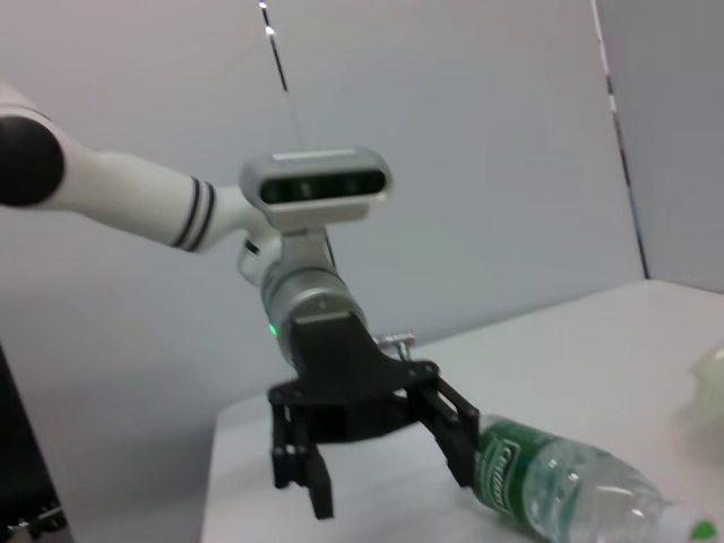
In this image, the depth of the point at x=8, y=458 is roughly 161.0 centimeters.
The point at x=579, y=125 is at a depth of 89.6 centimeters.
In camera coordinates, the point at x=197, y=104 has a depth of 83.0 centimeters.
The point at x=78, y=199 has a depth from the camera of 47.2 centimeters.
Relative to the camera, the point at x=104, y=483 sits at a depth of 86.5 centimeters.
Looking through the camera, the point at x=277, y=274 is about 44.0 centimeters away.
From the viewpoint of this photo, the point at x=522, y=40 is 87.0 centimeters away.
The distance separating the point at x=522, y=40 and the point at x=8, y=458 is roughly 146.3 centimeters.
